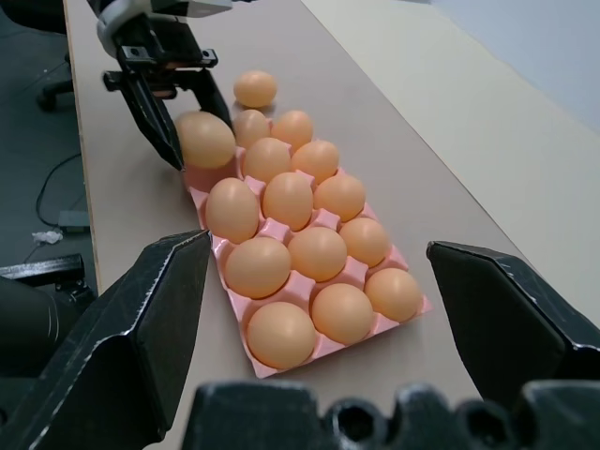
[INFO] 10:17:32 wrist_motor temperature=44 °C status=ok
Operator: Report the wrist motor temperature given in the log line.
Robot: 44 °C
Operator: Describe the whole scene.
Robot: A pink tray filled with brown eggs sits on a light-coloured table, with one more egg resting on the table just beyond it. A second black gripper at the upper left is holding an egg at the tray's far left side. The dark jaws of the camera's own gripper frame the view, and a grey floor with a cable shows at the left.
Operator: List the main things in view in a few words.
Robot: Eggs, pink egg tray, robot grippers, table, cable
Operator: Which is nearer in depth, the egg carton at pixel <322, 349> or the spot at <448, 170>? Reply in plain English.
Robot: That would be the egg carton at pixel <322, 349>.
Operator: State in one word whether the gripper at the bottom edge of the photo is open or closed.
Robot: Open
